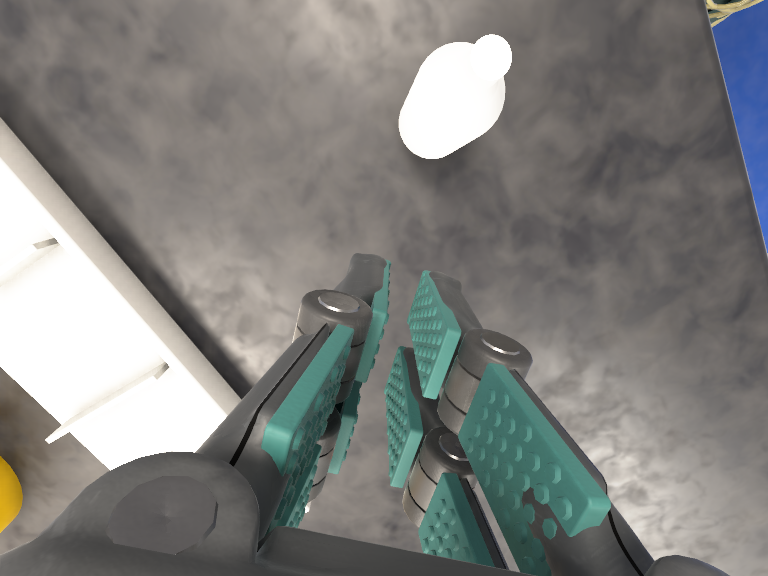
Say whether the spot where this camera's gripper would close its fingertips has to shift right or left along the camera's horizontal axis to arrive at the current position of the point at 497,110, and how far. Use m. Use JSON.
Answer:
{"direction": "right", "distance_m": 0.071}

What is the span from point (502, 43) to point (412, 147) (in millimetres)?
145

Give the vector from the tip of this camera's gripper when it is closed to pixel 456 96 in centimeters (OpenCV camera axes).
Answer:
(4.0, -13.1, 10.2)

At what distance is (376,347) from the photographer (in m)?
0.10

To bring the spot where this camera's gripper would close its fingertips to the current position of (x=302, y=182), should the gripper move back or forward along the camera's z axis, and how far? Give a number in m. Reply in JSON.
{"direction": "forward", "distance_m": 0.245}

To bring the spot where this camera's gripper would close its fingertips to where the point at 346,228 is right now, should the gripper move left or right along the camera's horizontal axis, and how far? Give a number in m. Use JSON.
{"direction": "left", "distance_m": 0.038}

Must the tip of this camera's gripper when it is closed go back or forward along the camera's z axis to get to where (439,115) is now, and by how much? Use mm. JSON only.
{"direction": "forward", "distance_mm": 120}

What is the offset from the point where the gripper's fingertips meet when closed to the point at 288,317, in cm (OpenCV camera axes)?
(-10.2, 1.0, 29.2)

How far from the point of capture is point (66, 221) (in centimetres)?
35.8

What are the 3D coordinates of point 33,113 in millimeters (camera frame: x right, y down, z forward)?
(-310, -154, 353)

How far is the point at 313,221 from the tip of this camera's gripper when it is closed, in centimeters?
28.0

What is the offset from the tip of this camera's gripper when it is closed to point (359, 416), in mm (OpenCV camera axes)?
(-30, 128, 334)

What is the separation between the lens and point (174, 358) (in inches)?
15.44

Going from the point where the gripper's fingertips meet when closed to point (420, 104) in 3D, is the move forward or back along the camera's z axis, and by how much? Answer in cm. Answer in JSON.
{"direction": "forward", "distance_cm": 12.7}

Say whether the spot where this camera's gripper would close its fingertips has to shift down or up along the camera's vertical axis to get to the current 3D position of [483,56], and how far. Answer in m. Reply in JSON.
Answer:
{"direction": "up", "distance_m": 0.136}

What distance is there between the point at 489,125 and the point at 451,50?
51 mm

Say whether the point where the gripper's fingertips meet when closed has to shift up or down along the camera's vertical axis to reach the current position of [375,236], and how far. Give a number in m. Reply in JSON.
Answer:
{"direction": "up", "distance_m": 0.071}

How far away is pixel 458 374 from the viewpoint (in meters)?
0.09

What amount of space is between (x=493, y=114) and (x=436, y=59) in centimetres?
4.8

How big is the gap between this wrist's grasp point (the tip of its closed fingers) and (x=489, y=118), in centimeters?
19.1
